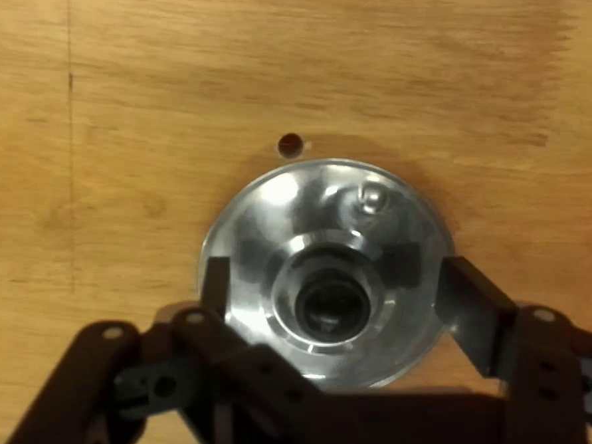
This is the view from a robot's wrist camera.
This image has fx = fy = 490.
- Please compare the spot at (458, 61) and the spot at (228, 342) and say which is nearer to the camera.
A: the spot at (458, 61)
B: the spot at (228, 342)
- B
- Estimate depth: the dark knob at (333, 308).
A: 0.381 m
B: 0.809 m
C: 0.179 m
D: 1.717 m
- C
- What distance separates the spot at (83, 251) from the camera?
A: 0.054 m
B: 0.186 m
C: 0.101 m
D: 0.029 m
- B
